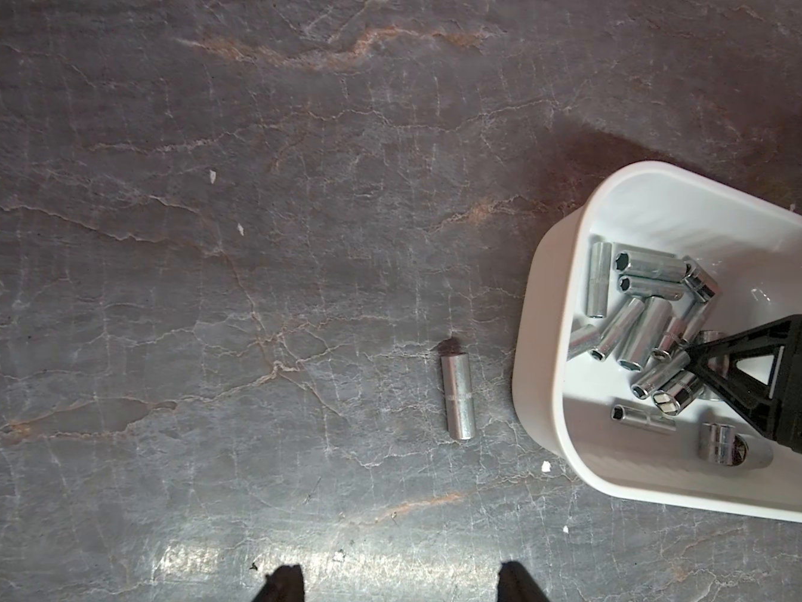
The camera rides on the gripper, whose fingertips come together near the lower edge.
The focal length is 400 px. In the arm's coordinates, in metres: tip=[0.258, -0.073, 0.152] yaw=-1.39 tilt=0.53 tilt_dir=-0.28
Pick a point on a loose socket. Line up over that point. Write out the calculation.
Loose socket: pixel (457, 396)
Where the gripper would land: (336, 449)
Gap right in the image ≈ 0.070 m
Gap up in the image ≈ 0.028 m
Image right, in the arm's axes = (cos(yaw), sin(yaw)) = (cos(-1.39), sin(-1.39)) = (0.180, -0.984)
Image up, in the arm's axes = (-sin(yaw), cos(yaw)) = (0.984, 0.180)
Move = gap right × image right + gap up × image up = 0.070 × (0.180, -0.984) + 0.028 × (0.984, 0.180) = (0.040, -0.064) m
New position = tip + move = (0.258, -0.073) + (0.040, -0.064) = (0.298, -0.137) m
Length of the move = √(0.040² + (-0.064)²) = 0.075 m
Lined up before the move (within 0.02 m)? 0.075 ≥ 0.02, so no
